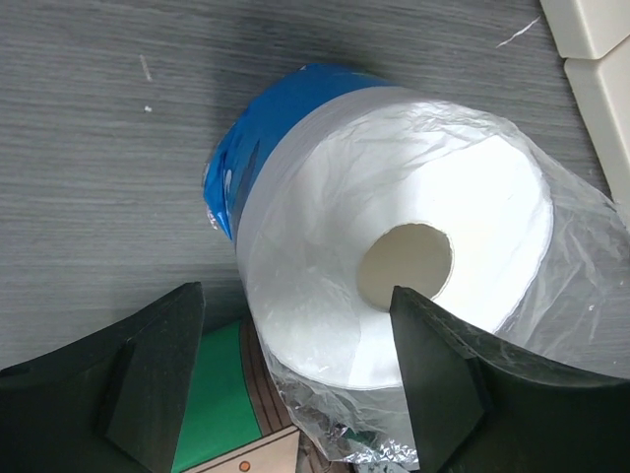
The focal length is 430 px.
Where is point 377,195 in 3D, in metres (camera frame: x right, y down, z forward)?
(0.019, -0.012, 0.128)

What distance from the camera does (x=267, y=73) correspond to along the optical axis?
0.20 metres

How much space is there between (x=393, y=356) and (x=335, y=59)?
139 millimetres

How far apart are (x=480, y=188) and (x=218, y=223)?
14.1 centimetres

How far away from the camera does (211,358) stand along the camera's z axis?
213 mm

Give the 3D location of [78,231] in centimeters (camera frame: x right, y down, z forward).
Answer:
(-12.1, -0.3, 21.3)

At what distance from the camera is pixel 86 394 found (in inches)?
2.64

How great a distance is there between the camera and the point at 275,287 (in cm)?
13.3

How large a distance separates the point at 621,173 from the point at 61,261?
0.33 meters

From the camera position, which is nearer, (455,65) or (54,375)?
(54,375)

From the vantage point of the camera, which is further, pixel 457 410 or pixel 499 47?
pixel 499 47

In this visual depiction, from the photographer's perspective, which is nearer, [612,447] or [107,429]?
[612,447]

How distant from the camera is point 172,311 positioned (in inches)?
4.45

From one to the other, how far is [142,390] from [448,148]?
0.10 m

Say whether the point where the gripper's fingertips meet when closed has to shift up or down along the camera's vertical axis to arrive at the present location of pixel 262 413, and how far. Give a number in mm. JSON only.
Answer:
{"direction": "down", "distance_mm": 59}

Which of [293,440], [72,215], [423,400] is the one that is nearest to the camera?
[423,400]

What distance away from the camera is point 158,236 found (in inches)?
8.90

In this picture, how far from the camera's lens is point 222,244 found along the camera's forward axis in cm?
23.8

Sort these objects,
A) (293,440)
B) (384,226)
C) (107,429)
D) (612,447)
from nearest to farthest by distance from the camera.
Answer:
(612,447)
(107,429)
(384,226)
(293,440)

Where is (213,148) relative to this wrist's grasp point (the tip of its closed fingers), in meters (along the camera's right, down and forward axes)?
(-0.044, -0.063, 0.061)

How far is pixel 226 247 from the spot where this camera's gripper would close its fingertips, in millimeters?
101

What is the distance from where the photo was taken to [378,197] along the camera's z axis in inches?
5.05

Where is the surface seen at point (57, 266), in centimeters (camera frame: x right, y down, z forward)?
(-13.6, 1.6, 22.0)

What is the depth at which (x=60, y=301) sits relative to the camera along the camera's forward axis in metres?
0.23

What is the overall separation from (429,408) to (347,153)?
71mm

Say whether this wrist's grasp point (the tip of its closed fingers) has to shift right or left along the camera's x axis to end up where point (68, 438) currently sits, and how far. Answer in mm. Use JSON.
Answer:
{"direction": "left", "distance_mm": 30}

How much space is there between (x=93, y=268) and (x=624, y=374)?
0.48 metres
